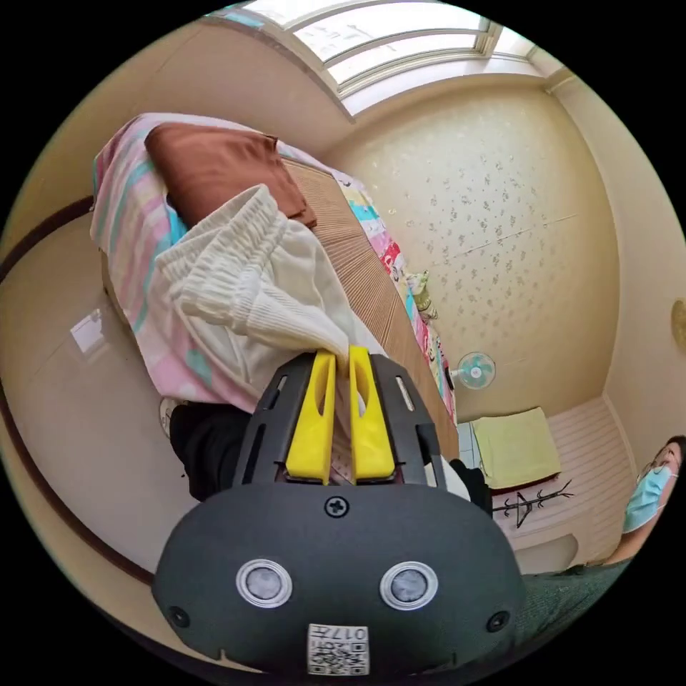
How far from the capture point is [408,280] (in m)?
1.65

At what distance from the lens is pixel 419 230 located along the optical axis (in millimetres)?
1619

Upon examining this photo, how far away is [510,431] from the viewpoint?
2.09 m

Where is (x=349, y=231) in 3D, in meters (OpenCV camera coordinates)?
(0.011, -0.540, 0.824)

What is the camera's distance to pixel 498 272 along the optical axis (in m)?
1.56

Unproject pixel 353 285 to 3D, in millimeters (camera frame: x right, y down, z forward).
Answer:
(24, -225, 680)

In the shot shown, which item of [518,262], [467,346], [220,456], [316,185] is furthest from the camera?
[467,346]

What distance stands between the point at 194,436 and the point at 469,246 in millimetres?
2214

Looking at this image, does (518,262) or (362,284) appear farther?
(518,262)

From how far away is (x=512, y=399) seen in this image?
7.151 feet

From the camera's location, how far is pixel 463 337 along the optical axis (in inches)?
80.08

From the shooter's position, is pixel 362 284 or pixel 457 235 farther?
pixel 457 235

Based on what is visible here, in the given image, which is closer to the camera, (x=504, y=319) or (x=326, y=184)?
(x=326, y=184)

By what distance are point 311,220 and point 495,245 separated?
6.221 ft

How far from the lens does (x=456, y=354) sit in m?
2.17

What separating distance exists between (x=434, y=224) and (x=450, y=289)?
0.65 meters

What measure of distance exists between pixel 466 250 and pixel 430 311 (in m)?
0.70

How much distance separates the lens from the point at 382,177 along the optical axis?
1444 millimetres

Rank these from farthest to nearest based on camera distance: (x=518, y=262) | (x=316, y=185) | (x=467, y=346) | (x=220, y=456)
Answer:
(x=467, y=346) > (x=518, y=262) > (x=316, y=185) > (x=220, y=456)

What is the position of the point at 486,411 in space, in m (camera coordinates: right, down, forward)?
(2.035, 0.891, 2.426)

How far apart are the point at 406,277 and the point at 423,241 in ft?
1.46

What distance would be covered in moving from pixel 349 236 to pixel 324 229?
0.22 meters

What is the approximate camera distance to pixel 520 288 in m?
1.54
